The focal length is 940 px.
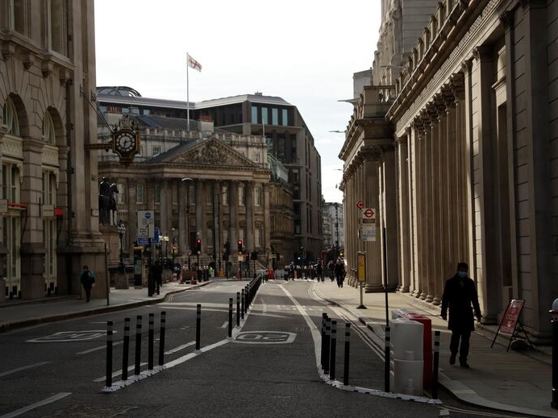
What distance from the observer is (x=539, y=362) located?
1632cm

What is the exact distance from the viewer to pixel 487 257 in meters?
24.4

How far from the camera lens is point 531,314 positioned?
63.3 feet

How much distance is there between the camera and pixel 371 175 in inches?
2103

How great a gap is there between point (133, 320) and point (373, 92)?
28.1 m

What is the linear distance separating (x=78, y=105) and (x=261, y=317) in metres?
16.3

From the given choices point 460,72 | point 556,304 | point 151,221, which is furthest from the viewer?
point 151,221

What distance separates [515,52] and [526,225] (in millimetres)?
3842

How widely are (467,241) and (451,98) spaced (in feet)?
17.9

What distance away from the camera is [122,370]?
13223mm

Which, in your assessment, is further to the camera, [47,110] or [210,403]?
[47,110]

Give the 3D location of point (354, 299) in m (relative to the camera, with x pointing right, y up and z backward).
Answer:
(3.50, -4.19, -43.44)

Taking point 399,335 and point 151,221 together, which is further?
point 151,221

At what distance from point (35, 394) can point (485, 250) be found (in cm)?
1502

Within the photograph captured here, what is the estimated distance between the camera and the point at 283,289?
2446 inches

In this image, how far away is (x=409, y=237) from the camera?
1749 inches

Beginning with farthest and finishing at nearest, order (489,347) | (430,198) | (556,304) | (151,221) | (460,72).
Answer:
(151,221)
(430,198)
(460,72)
(489,347)
(556,304)

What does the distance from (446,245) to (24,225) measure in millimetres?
16267

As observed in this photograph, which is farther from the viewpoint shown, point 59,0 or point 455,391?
point 59,0

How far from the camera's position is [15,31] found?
3567 centimetres

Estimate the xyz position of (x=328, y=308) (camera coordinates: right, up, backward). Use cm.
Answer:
(192, -387, -3624)

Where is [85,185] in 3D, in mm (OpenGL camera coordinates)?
(-8710, 1050, -41970)

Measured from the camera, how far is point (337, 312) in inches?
1310
